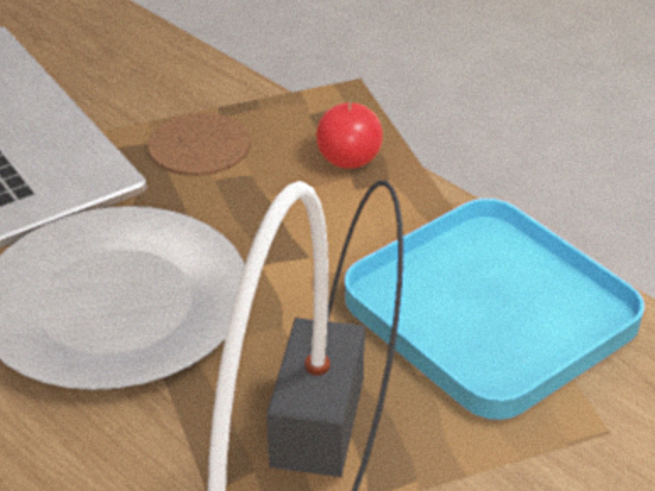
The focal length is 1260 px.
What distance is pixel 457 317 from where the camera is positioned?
3.482 feet

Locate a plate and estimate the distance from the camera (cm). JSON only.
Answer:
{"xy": [110, 297], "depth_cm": 108.1}

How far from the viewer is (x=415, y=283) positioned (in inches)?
43.08

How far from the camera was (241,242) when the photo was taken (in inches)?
44.96

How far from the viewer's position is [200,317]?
3.457ft

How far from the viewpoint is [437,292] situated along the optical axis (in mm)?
1086

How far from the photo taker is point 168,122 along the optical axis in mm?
1281

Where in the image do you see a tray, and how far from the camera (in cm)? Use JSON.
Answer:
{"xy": [495, 307], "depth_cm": 107.1}

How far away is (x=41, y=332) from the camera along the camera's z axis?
1046 mm

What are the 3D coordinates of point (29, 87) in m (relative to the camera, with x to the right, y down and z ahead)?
(-0.309, -0.164, 1.317)

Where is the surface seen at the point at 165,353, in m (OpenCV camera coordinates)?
(-0.132, 0.087, 1.020)

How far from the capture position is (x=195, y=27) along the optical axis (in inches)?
102.70

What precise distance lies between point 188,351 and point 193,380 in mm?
24

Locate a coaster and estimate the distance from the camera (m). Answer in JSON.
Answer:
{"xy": [198, 144], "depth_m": 1.251}
